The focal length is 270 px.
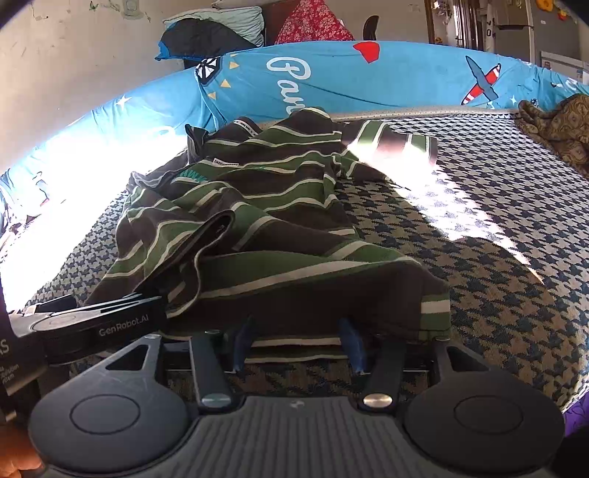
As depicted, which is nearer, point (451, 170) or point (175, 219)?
point (175, 219)

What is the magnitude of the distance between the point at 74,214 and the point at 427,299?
575 millimetres

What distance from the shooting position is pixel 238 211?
8.80 inches

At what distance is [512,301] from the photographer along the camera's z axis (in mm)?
152

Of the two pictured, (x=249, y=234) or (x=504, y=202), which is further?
(x=504, y=202)

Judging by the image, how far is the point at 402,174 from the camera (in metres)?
0.301

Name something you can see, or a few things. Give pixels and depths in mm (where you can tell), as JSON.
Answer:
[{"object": "houndstooth bed cover", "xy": [479, 239], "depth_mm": 204}, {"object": "brown garment", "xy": [560, 125]}]

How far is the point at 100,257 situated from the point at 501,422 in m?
0.387

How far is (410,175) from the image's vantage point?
0.297 metres

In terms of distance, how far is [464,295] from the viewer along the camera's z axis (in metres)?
0.166

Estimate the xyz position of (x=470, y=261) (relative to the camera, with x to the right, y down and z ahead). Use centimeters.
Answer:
(14.0, 0.5, 18.8)

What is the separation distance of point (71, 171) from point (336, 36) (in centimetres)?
120.5

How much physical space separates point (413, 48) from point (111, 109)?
0.683 meters

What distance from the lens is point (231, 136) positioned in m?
0.412

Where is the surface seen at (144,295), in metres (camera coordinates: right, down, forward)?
(-0.104, 0.027, 0.166)

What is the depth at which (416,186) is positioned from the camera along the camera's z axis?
28.4 cm

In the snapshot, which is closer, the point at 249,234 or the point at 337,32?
the point at 249,234

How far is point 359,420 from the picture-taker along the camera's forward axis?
5.0cm
